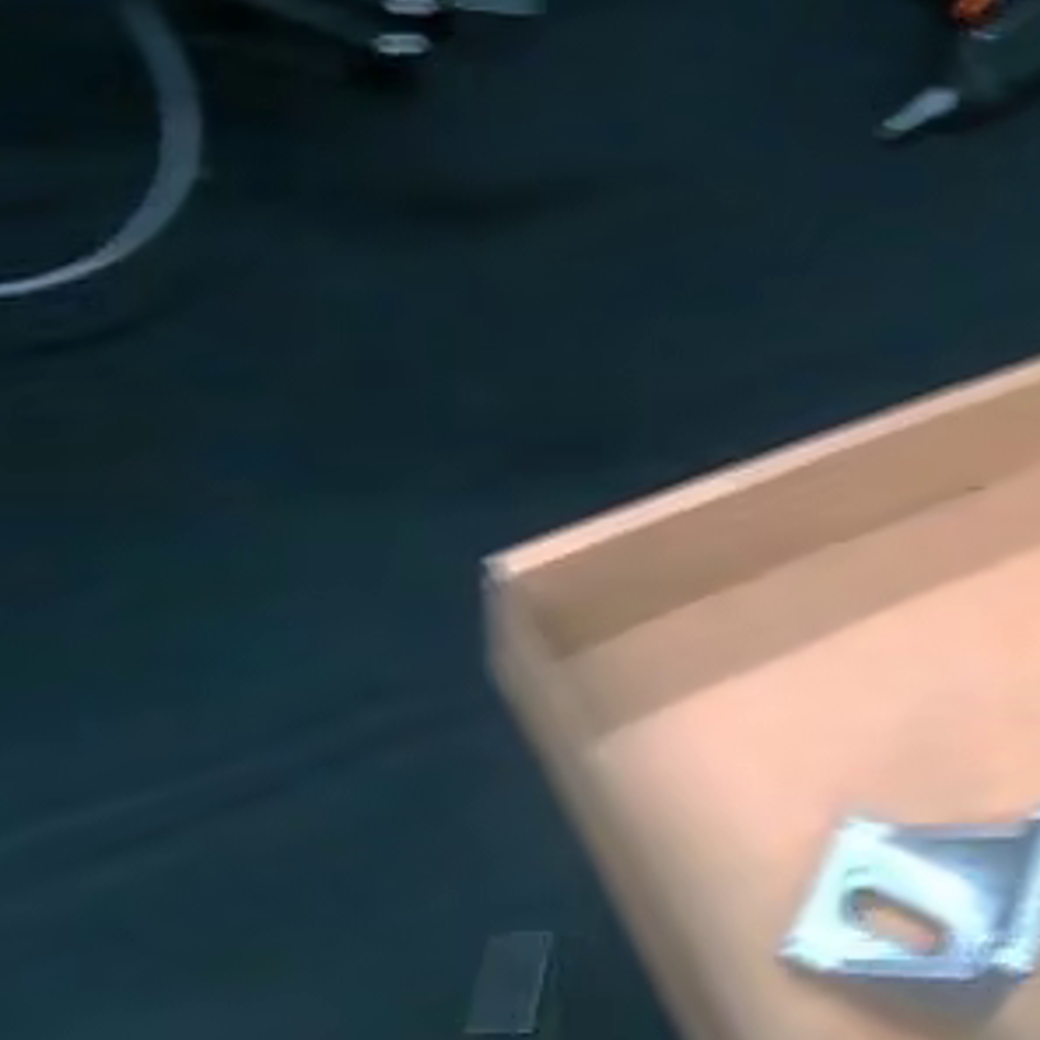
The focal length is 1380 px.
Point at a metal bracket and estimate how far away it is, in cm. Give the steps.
Position in the image: (933, 908)
Edges: (910, 988), (940, 826)
Apparent size = sqrt((940 - 910)^2 + (988 - 826)^2) = 165 px
Actual size: about 3.3 cm
Depth = focal length * actual size / apparent size = 1380 * 3.3 / 165 = 27.6 cm
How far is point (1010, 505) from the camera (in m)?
0.355
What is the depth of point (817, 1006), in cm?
27.3
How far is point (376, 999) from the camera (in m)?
0.261
